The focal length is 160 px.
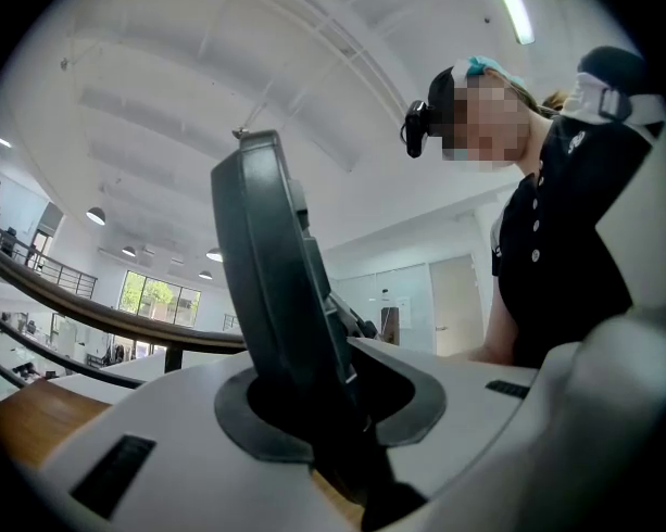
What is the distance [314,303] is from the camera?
0.205 ft

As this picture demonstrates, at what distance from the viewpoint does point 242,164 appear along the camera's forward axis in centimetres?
5.4

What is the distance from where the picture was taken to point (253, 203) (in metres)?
0.055

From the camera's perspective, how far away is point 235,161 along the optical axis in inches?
2.11

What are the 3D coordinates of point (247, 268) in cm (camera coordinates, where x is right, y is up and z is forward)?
(-3.1, -0.1, 5.6)

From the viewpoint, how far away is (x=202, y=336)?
1.531ft

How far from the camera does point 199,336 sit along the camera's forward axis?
1.507ft

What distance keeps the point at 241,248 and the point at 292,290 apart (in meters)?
0.025

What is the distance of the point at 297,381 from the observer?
0.059 meters

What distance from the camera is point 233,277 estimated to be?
57 mm

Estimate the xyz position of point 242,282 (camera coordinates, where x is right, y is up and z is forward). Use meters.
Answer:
(-0.034, -0.006, 0.056)

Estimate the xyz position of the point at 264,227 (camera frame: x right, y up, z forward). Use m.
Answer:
(-0.025, 0.014, 0.057)

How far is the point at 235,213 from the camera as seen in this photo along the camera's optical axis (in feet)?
0.180
